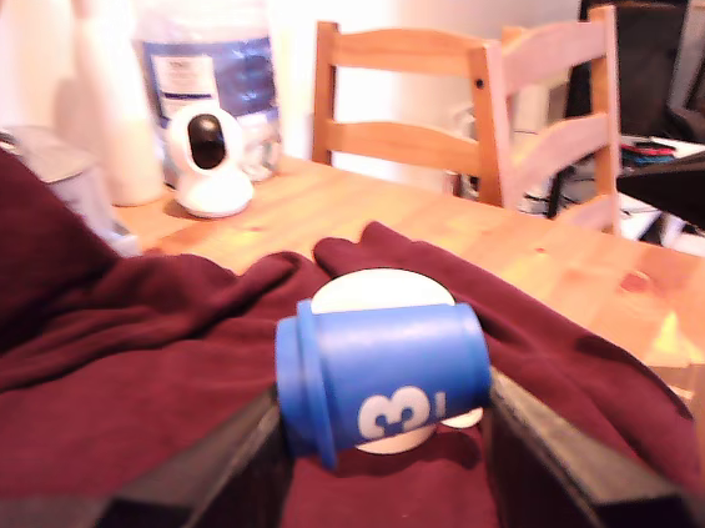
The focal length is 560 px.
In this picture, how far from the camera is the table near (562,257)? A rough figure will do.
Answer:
53 centimeters
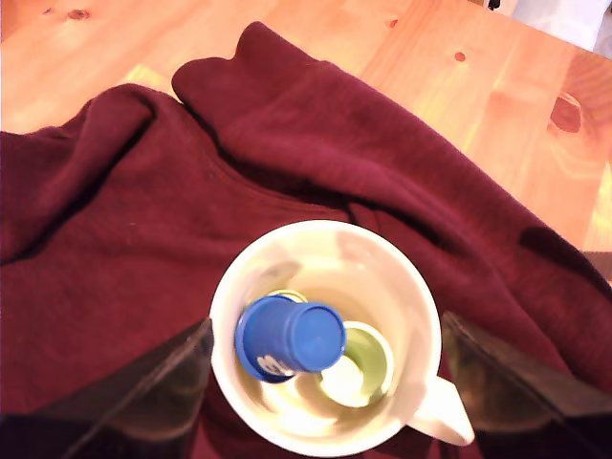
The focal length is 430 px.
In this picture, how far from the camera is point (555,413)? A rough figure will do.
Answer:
8 centimeters
